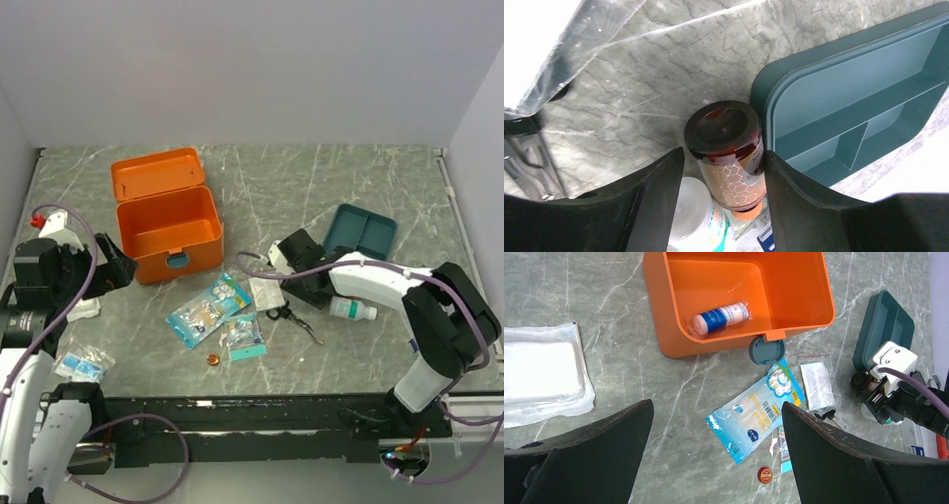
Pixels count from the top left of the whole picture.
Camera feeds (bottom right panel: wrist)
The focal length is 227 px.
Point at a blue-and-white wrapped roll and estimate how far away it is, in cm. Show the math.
Location: (721, 316)
Opposite edges: (717, 308), (724, 328)
Apparent size = sqrt((724 - 717)**2 + (328 - 308)**2) = 21 px
Real size ~ 3.1 cm
Distance = focal length * real size / apparent size = 227 * 3.1 / 21 = 33.5 cm
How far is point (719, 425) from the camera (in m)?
0.347
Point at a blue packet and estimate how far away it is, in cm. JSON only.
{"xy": [756, 412], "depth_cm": 36.7}
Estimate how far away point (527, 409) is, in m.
0.247
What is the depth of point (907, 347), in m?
0.567
